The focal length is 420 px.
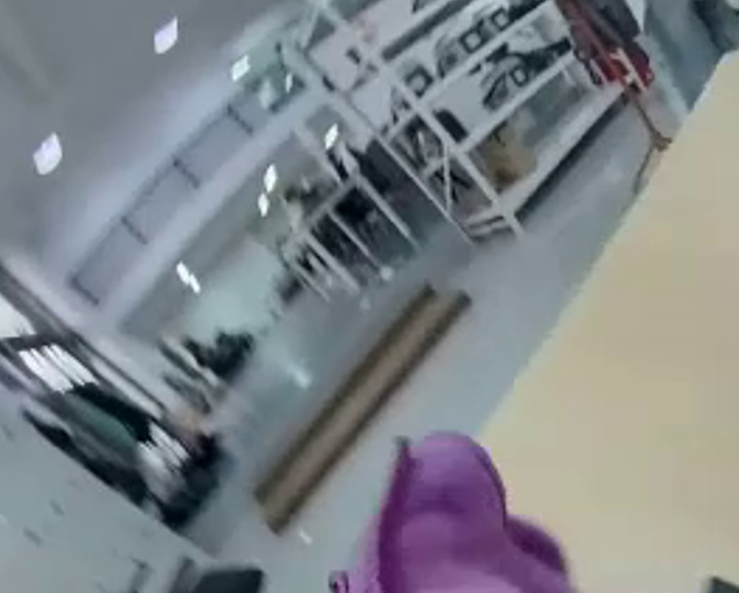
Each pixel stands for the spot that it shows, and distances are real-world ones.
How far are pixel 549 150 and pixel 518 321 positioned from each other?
1916mm

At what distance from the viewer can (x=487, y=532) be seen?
0.099m

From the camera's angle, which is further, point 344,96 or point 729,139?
point 344,96

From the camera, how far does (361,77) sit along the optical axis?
313.8cm

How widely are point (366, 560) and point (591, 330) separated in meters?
0.238

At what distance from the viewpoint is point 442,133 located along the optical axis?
281.7 cm

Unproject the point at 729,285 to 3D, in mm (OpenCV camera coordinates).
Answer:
(202, -18, 203)

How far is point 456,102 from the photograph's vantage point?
314.8 centimetres

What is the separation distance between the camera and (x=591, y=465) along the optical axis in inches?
7.32

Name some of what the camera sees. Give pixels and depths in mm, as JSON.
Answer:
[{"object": "purple cloth", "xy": [422, 577], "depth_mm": 87}]

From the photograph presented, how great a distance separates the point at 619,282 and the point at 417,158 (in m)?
3.219

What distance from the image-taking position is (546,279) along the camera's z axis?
215.6 cm

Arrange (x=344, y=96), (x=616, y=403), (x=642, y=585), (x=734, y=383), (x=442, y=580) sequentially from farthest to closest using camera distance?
(x=344, y=96), (x=616, y=403), (x=734, y=383), (x=642, y=585), (x=442, y=580)

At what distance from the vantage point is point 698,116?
38.8 centimetres

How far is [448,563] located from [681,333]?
198 mm

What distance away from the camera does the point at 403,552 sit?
9.2 cm

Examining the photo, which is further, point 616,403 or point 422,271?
point 422,271

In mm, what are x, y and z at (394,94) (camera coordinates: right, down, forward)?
(179, -1486, 3115)
